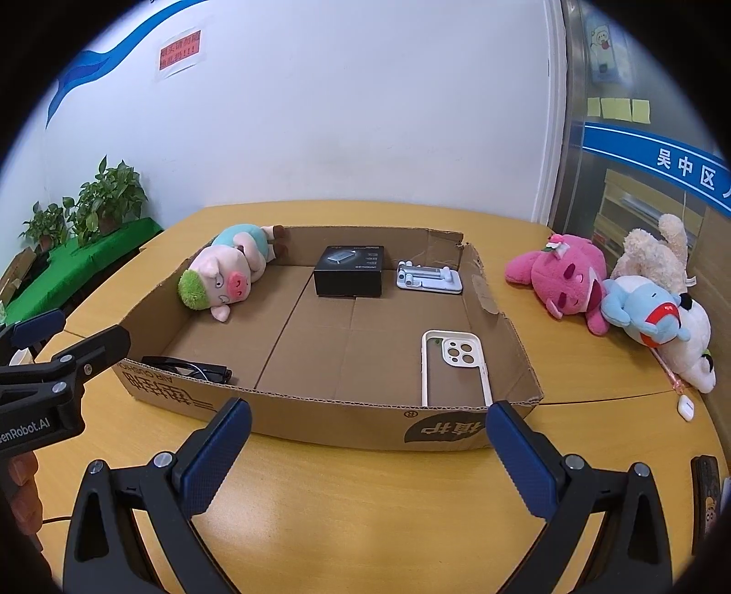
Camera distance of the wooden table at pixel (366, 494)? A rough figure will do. 21 centimeters
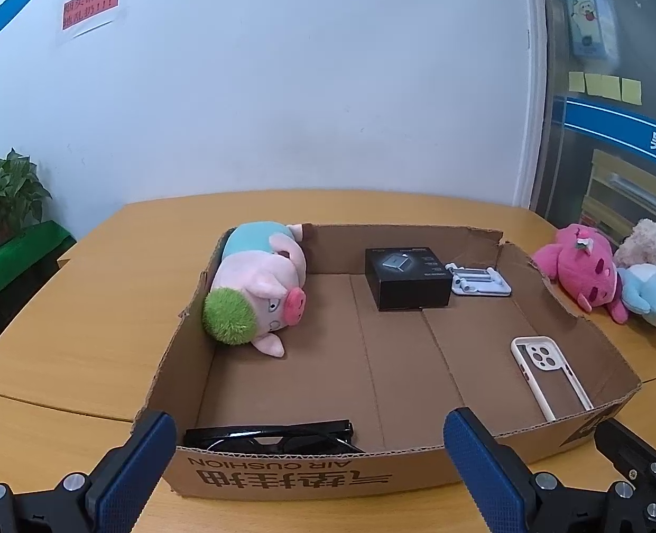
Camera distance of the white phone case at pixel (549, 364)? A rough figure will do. 33 centimeters
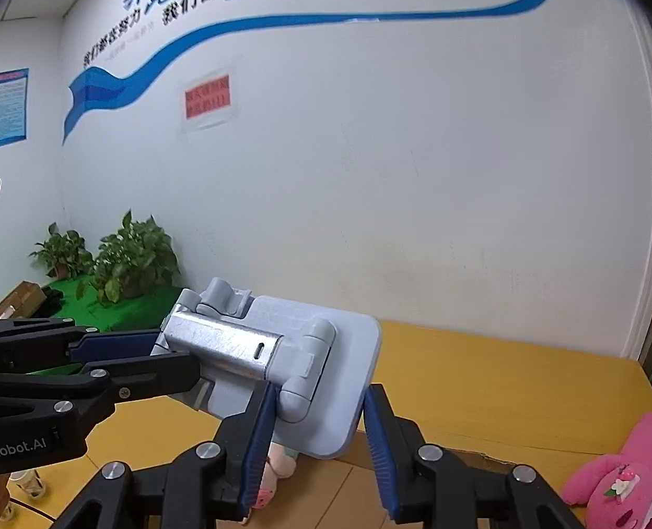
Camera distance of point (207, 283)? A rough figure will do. 119 centimeters
